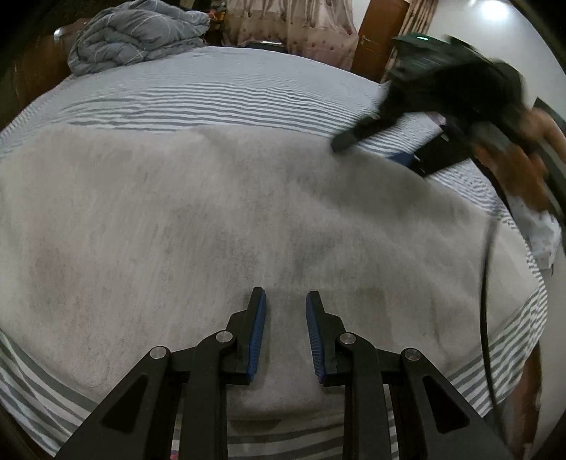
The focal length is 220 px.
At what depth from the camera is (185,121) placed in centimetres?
21.1

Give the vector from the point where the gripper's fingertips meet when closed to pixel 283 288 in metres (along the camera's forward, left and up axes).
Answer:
(-0.008, -0.001, 0.006)

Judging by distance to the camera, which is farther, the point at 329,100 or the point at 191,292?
the point at 329,100

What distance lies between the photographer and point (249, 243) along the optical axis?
0.433 feet

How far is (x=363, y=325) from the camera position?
0.390 ft

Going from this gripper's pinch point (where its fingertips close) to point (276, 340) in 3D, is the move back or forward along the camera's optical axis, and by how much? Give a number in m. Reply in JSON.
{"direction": "back", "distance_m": 0.026}

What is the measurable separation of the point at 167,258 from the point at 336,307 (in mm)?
105

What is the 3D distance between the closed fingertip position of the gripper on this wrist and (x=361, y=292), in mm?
52

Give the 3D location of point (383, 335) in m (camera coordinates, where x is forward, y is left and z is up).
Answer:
(0.117, -0.064, -0.062)

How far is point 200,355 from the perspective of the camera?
0.213ft

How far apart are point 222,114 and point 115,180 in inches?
6.43

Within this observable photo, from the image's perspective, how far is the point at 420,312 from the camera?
0.133 m

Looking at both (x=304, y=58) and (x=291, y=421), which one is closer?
(x=291, y=421)

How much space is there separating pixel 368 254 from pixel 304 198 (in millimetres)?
62

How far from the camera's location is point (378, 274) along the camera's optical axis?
14.2 centimetres

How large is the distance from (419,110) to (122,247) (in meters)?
0.222

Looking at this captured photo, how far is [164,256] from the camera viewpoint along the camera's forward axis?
0.384 feet

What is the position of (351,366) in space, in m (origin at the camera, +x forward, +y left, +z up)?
(0.064, -0.024, -0.045)

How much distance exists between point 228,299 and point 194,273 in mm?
25

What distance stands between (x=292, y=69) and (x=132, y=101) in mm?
526

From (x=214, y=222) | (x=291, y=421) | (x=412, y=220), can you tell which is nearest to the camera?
(x=291, y=421)

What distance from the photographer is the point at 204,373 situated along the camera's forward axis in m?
0.057

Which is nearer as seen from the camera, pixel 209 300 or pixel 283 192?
pixel 209 300

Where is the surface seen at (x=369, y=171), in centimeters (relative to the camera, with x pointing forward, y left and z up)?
(17.1, -7.5, 5.8)

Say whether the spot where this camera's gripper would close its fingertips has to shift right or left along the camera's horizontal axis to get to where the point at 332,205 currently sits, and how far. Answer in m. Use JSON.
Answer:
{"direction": "right", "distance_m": 0.038}

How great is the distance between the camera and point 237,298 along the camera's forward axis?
4.49 inches

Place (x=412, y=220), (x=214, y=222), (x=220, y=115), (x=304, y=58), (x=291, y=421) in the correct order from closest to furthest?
(x=291, y=421), (x=214, y=222), (x=412, y=220), (x=220, y=115), (x=304, y=58)
